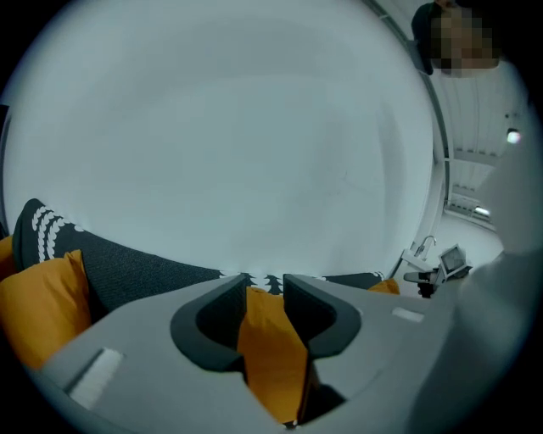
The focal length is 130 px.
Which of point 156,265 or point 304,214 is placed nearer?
point 156,265

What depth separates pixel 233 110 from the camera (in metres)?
0.192

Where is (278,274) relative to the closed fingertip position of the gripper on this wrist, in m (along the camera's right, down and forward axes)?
(0.011, 0.094, 0.199)

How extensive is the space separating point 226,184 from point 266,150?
10.3 cm

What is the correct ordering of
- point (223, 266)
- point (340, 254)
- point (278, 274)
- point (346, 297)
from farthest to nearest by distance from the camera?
1. point (340, 254)
2. point (278, 274)
3. point (223, 266)
4. point (346, 297)

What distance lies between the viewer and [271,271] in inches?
11.86

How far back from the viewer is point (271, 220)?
27.2 cm

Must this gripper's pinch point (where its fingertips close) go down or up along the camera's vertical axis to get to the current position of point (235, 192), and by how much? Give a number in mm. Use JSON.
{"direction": "up", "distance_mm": 99}

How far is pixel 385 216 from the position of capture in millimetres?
446

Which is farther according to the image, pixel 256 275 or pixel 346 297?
pixel 256 275

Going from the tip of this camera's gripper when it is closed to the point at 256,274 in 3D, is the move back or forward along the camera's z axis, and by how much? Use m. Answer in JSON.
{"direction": "forward", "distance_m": 0.158}

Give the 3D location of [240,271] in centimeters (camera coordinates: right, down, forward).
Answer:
(-6.9, 12.4, 27.1)

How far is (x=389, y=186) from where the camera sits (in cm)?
40.7

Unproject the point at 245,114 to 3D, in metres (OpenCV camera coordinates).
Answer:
(-0.048, -0.193, 0.201)

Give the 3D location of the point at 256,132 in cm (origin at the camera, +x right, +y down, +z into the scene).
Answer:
(-2.8, -16.1, 21.7)

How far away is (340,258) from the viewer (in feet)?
1.264

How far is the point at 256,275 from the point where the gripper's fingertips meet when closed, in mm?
176

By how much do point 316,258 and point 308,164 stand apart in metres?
0.255

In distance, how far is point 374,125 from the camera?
30.6cm

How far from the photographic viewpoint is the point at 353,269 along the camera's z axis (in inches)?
17.14

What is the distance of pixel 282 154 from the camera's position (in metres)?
0.245

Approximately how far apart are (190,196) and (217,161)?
0.264 ft

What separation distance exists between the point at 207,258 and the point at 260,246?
0.118 metres

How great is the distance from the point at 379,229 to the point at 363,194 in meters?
0.232

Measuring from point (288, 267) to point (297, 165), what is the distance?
0.817ft

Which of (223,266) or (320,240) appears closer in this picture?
(223,266)

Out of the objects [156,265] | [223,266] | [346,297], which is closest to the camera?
[346,297]
